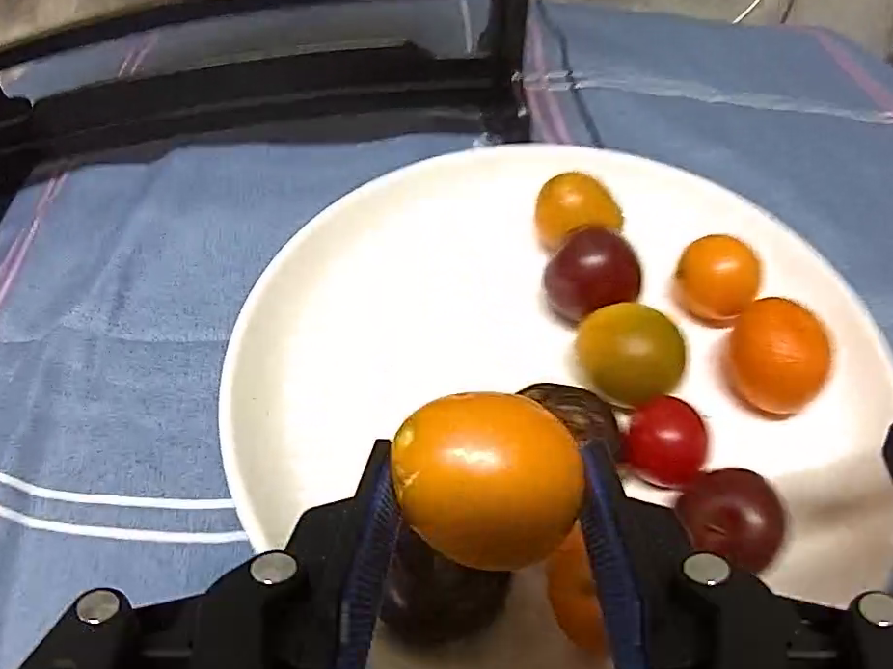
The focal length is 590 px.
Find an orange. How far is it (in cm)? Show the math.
Location: (487, 470)
Endpoints: (393, 481), (583, 481)
Size in the image = 583 - 393 = 190 px
Actual size ≈ 3.4 cm
Depth = focal length × actual size / size in the image = 590 × 3.4 / 190 = 10.6 cm
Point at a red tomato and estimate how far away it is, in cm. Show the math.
Location: (664, 441)
Endpoints: (641, 475), (692, 408)
Size in the image = √((692 - 641)² + (475 - 408)²) = 84 px
Actual size ≈ 2.7 cm
Depth = focal length × actual size / size in the image = 590 × 2.7 / 84 = 19.0 cm
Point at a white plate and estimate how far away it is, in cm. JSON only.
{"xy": [407, 297], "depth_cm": 24.6}
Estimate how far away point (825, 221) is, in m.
0.314
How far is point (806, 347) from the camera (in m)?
0.197
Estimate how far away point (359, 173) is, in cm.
31.9
